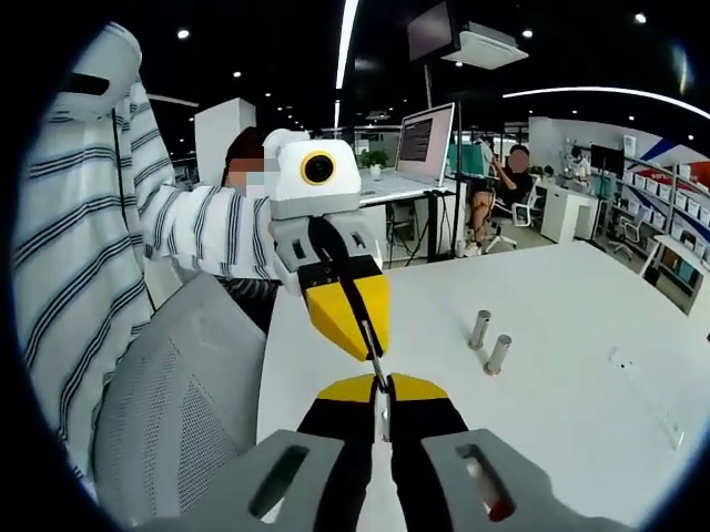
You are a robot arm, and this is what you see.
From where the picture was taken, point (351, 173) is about 0.174 m away.
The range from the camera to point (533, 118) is 3.760 m.
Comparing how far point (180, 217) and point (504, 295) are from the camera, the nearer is point (180, 217).
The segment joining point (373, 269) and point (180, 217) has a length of 0.261 m.
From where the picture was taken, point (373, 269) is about 0.151 m away.
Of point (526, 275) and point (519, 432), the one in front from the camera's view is point (519, 432).
